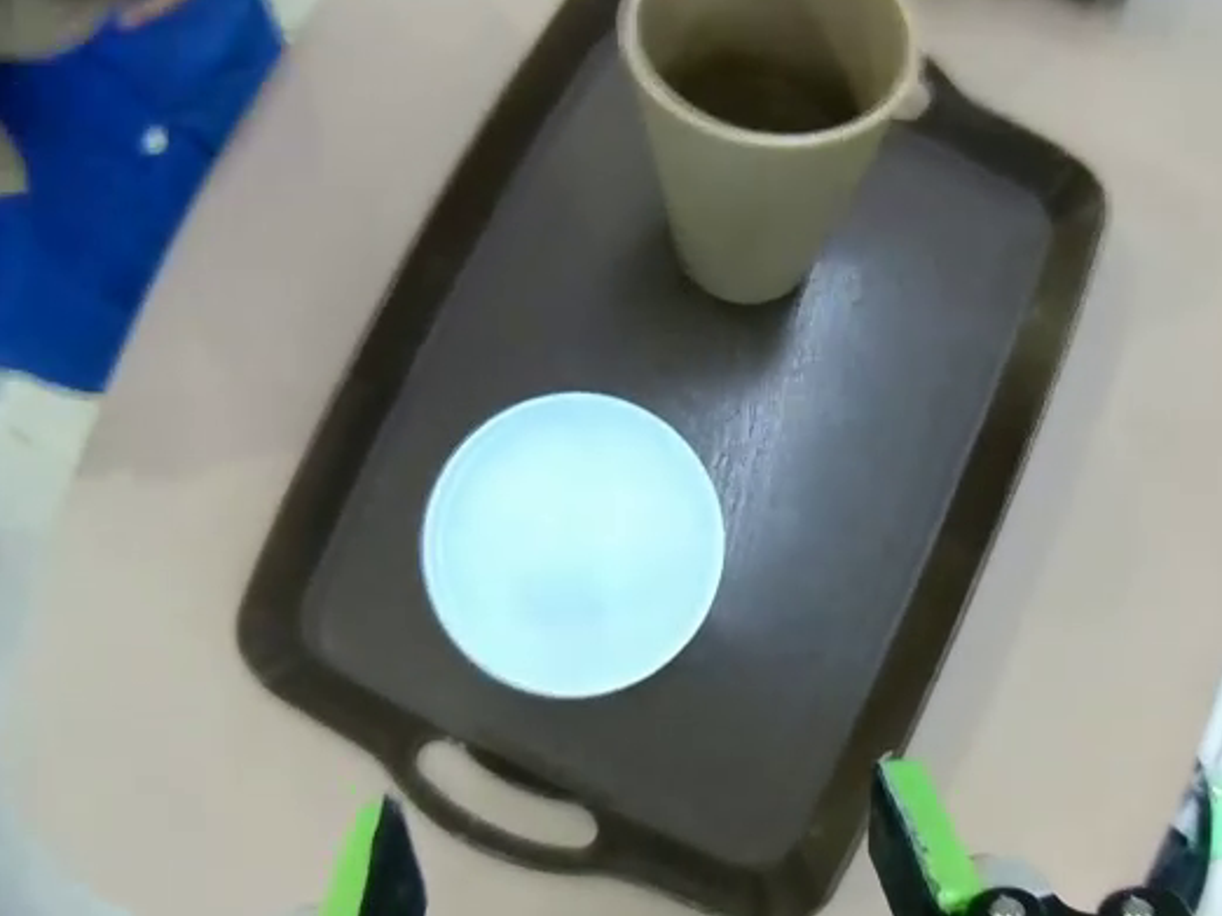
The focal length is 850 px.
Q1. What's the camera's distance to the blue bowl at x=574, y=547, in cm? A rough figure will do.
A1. 34 cm

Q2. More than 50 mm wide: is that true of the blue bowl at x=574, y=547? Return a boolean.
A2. true

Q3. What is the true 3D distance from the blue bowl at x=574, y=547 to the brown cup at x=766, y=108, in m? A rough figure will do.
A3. 0.20 m

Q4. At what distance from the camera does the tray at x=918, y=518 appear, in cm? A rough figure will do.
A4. 37 cm

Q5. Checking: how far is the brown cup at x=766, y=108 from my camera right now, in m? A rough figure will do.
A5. 0.32 m

